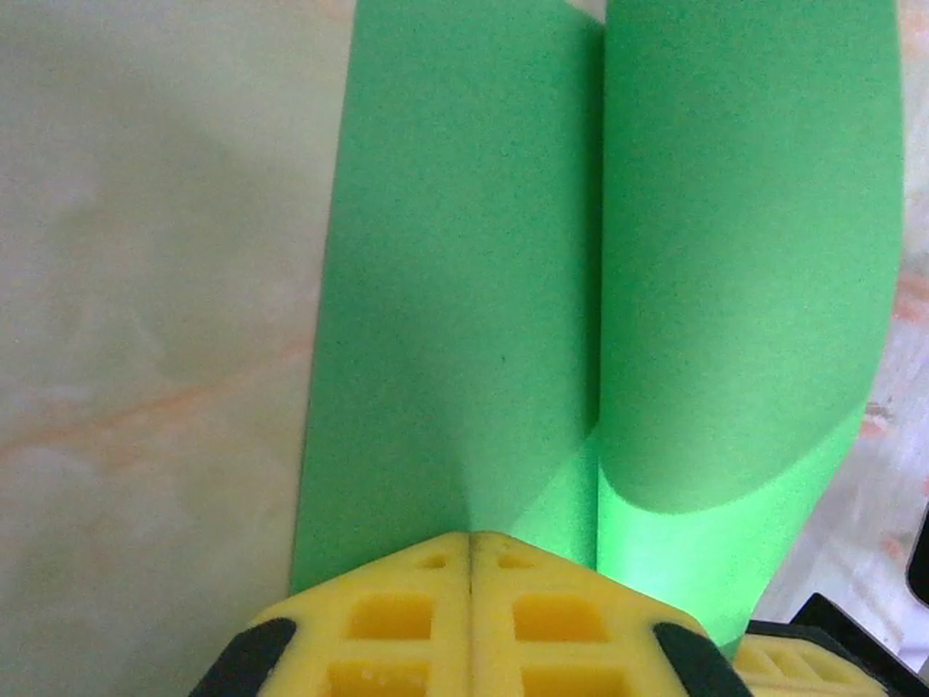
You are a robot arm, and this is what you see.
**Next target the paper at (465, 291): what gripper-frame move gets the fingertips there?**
0.0 inches left / 1.6 inches up / 0.3 inches forward.

